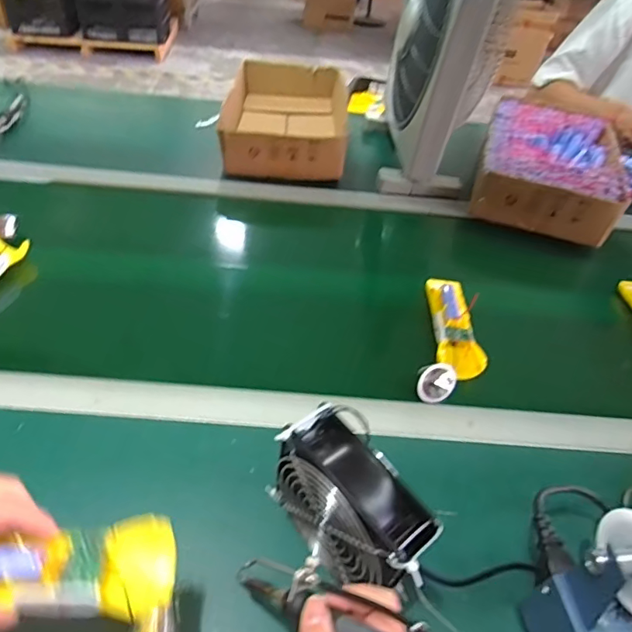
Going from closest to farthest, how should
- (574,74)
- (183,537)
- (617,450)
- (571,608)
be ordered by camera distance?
(571,608)
(183,537)
(617,450)
(574,74)

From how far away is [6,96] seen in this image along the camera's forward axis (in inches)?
38.82

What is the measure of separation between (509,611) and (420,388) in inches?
8.42

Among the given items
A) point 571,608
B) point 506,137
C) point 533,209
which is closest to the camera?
point 571,608

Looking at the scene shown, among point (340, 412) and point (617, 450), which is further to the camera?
point (617, 450)

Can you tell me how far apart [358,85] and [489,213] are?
117.5 centimetres

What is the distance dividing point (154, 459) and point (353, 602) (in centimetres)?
24.5

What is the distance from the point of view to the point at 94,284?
2.827 ft

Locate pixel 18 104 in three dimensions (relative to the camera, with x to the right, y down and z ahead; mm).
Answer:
(-603, -429, 957)

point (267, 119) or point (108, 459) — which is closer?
point (108, 459)

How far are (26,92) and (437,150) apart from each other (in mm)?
872

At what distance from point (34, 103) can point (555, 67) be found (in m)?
1.174

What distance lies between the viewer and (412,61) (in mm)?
800

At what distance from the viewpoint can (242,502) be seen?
43.1 cm

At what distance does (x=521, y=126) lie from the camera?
0.936 m

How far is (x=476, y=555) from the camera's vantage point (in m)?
0.430

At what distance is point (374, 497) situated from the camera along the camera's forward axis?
335mm

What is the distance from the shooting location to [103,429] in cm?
46.3

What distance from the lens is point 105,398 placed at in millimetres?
490

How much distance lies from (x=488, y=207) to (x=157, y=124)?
715 mm

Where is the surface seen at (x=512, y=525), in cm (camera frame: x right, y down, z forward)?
(18.2, 19.6, 45.9)

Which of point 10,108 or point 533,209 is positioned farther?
point 10,108

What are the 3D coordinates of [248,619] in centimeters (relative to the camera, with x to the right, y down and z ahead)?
(-5.2, 23.3, 36.6)
